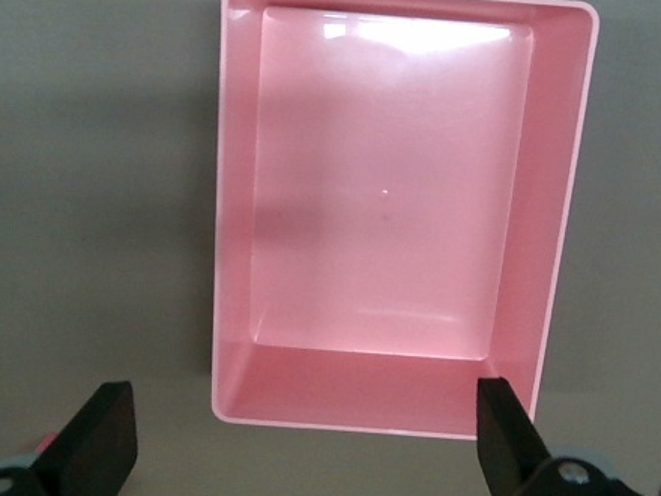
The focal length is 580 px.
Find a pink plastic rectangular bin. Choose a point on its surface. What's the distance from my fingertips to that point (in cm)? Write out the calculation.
Where the fingertips would meet: at (306, 387), depth ≈ 16.4 cm
Pink plastic rectangular bin: at (403, 124), depth ≈ 48.3 cm
Forward = object depth - fingertip depth = 48.3 - 16.4 = 31.9 cm
Right of the fingertips ≈ 6.0 cm
Down from the fingertips ≈ -10.2 cm
Straight-line distance = √(forward² + right² + down²) = √(31.9² + 6.0² + (-10.2)²) = 34.0 cm
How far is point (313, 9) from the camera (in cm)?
46.3
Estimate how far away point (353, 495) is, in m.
0.57
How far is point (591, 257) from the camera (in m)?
0.51
